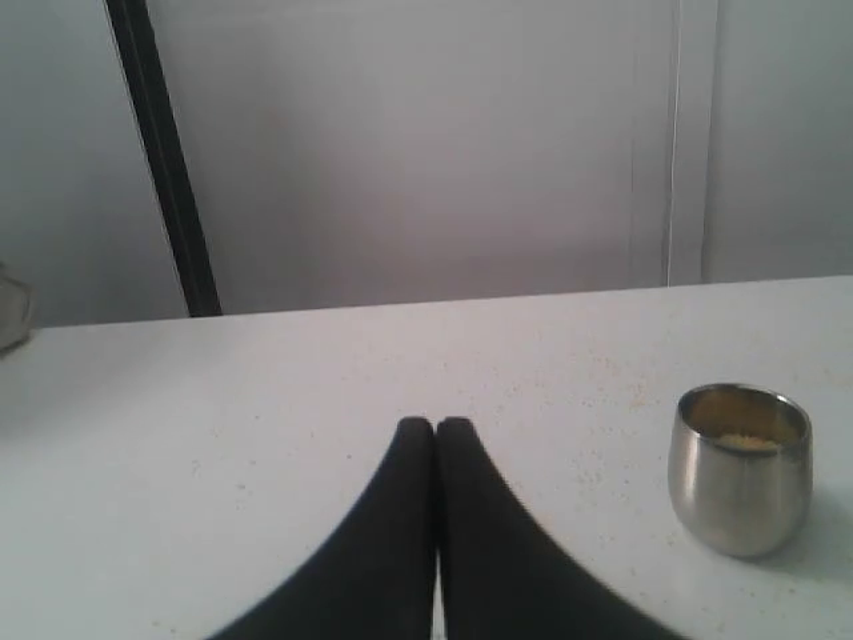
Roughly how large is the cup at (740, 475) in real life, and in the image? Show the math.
Actual size ~ 9.4 cm
Edges: (740, 384), (740, 556)
Apparent size = 556 - 384 = 172 px
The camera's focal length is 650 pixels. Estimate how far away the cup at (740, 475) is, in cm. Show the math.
Distance from the camera = focal length * actual size / apparent size = 650 * 9.4 / 172 = 35.5 cm
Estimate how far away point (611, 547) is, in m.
0.38
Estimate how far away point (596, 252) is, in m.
1.14
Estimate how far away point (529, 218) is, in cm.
111.3
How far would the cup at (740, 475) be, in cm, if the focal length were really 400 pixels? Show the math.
Distance from the camera = focal length * actual size / apparent size = 400 * 9.4 / 172 = 21.9 cm
